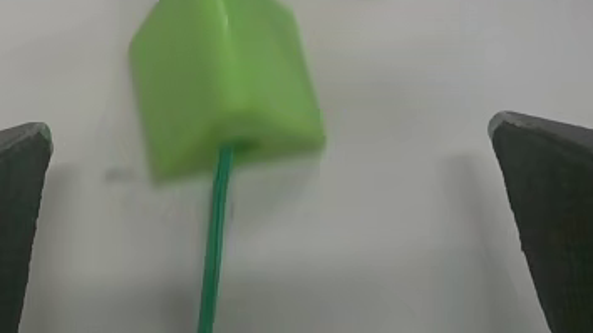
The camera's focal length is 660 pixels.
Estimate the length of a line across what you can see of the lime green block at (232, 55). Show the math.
Physical size ≈ 3.2 cm
Edges: (133, 75), (301, 42)
Apparent size = √((301 − 133)² + (75 − 42)²) = 171 px
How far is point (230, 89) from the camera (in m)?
0.100
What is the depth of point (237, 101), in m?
0.100
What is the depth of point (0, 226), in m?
0.080
